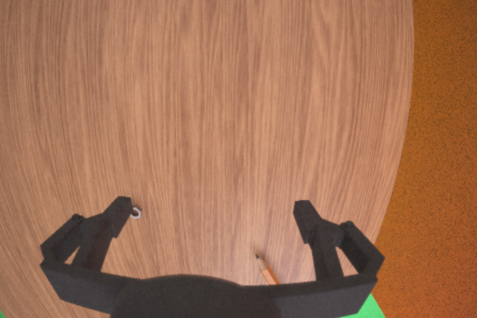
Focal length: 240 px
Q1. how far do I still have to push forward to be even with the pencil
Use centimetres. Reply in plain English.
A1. Roughly 2.7 cm ahead of the tips.

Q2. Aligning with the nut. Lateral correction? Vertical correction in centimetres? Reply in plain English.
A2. 5.9 cm to the left and 2.5 cm down in the end effector's frame.

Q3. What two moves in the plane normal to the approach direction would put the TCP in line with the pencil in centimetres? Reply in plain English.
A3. Move 4.4 cm to the right and 9.0 cm down to align with the pencil.

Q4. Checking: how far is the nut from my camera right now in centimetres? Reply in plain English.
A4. Around 17.4 cm.

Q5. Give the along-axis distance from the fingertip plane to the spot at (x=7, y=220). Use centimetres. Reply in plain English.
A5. Approximately 2.4 cm.

